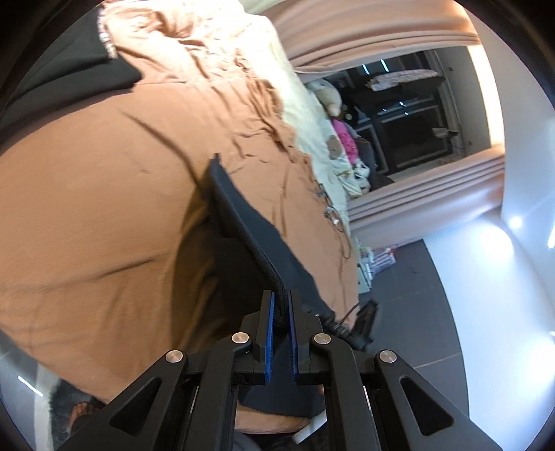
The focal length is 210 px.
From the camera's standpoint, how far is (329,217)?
0.935 metres

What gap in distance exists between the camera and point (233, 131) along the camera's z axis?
481 mm

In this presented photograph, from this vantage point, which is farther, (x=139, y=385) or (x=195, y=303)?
(x=195, y=303)

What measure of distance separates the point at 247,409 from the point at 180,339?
0.163m

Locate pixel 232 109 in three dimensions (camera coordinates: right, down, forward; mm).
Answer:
(-129, -360, 503)

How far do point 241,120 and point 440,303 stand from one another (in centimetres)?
200.8

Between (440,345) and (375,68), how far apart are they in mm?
2596

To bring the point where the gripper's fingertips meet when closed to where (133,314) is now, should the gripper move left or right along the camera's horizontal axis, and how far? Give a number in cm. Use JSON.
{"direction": "left", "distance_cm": 14.9}

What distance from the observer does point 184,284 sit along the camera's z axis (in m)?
0.244

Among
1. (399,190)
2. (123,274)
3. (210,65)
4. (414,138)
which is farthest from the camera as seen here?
(414,138)

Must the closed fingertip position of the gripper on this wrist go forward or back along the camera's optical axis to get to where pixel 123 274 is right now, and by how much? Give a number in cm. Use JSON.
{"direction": "forward", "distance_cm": 4.6}

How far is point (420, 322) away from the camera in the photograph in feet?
4.780

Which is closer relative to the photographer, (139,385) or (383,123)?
(139,385)

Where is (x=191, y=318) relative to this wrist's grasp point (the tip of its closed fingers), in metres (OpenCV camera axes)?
(-0.108, 0.062, 0.106)

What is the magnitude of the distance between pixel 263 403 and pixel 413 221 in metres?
2.082

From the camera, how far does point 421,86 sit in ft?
3.895

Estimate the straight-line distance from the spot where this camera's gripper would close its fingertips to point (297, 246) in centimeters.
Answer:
47.1

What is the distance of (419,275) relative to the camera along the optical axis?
5.735 ft

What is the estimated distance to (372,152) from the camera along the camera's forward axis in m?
1.765

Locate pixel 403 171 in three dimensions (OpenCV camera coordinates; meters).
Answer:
(1.633, -0.896, 2.365)

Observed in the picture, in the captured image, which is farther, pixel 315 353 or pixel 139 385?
pixel 315 353

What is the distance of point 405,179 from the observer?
5.312 feet

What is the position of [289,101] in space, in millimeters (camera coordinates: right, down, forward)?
(49, -655, 862)

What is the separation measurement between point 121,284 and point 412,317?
2.002m

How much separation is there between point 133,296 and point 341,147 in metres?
1.784

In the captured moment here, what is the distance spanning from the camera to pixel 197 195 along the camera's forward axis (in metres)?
0.309

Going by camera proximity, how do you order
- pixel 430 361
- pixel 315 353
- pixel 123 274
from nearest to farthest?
pixel 315 353 → pixel 123 274 → pixel 430 361
